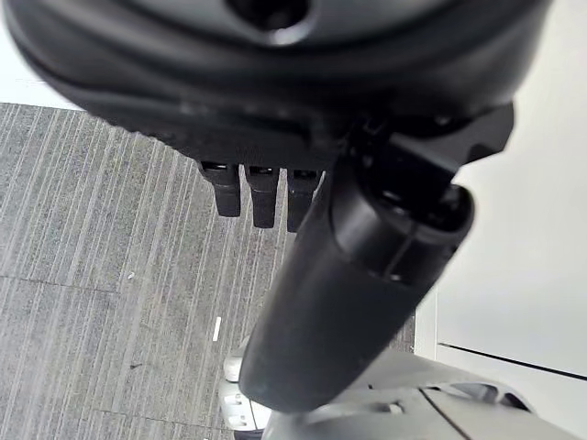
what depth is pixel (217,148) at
7.3 centimetres.
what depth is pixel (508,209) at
35.8 centimetres.
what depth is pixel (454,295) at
47.7 centimetres.
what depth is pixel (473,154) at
6.1 centimetres.
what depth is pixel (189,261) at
64.2 centimetres.
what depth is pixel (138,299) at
62.6 centimetres.
